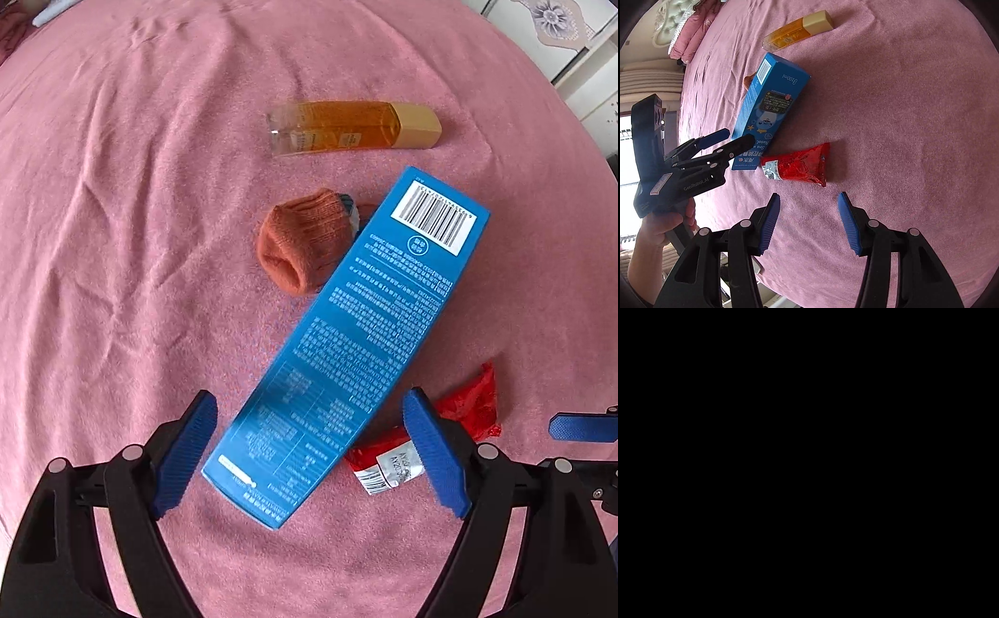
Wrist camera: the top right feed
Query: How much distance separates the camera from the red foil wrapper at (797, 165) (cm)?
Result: 16.5 centimetres
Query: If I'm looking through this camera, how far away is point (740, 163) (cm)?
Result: 20.7 centimetres
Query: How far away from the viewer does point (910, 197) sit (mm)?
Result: 116 millimetres
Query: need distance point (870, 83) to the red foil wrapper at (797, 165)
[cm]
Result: 12.1 centimetres
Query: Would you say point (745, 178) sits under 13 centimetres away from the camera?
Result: No
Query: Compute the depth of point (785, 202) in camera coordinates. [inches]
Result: 8.4 inches
